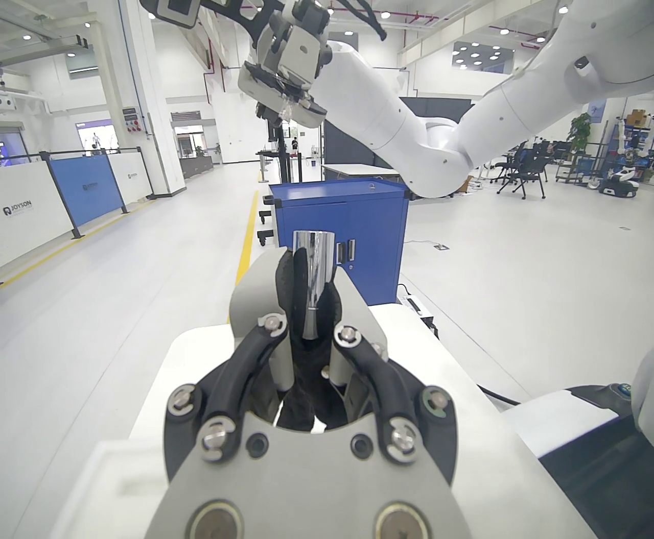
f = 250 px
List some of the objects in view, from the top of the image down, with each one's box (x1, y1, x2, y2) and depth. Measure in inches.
black partition screen: [324, 97, 472, 168]; 155.6 in
black office chair: [490, 141, 526, 186]; 176.5 in
black office chair: [497, 150, 550, 200]; 170.5 in
white barrier panel: [108, 152, 152, 205]; 174.1 in
blue barrier panel: [50, 155, 123, 227]; 137.4 in
blue metal cabinet: [270, 178, 410, 305]; 44.3 in
white power strip: [400, 295, 438, 338]; 62.9 in
white plastic tray: [50, 440, 168, 539]; 10.7 in

